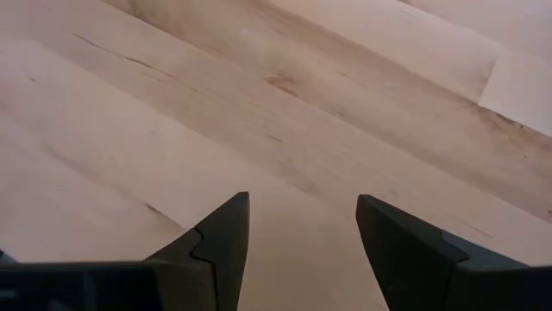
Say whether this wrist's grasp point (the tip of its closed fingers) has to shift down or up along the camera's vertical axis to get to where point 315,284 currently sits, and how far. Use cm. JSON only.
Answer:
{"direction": "down", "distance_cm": 4.3}

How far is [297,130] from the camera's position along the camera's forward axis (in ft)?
0.51

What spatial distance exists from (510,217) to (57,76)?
10.50 inches

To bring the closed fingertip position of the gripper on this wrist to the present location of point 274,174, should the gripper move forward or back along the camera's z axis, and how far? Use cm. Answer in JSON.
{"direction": "forward", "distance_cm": 4.1}

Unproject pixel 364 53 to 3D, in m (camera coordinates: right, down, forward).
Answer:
(0.055, -0.063, 0.168)

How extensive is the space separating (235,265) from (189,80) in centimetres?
12.2

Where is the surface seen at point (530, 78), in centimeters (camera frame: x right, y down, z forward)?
(14.9, -4.7, 16.2)

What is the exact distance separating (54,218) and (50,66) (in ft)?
0.31

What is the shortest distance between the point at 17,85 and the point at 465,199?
264 millimetres

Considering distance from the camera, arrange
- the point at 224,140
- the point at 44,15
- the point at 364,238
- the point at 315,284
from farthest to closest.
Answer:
1. the point at 44,15
2. the point at 224,140
3. the point at 315,284
4. the point at 364,238

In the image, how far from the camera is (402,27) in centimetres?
17.3

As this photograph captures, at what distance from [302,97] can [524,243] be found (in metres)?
0.14

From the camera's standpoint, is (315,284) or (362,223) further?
(315,284)

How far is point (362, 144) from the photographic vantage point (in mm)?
153

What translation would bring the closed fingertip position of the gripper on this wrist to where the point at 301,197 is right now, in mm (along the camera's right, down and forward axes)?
(4, 2, 38)

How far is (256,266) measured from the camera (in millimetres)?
138

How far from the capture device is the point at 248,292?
0.14 meters

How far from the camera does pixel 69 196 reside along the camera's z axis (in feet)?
0.49

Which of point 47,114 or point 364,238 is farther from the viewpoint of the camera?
point 47,114

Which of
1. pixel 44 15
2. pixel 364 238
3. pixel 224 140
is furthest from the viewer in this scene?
pixel 44 15

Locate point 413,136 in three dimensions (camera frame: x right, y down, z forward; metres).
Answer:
(0.077, -0.012, 0.154)

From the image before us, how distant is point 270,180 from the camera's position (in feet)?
0.49

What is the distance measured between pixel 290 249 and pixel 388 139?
0.08m

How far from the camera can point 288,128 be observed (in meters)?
0.16

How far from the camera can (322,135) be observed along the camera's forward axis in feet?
0.51

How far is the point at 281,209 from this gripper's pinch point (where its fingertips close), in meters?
0.04

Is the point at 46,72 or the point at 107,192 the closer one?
the point at 107,192
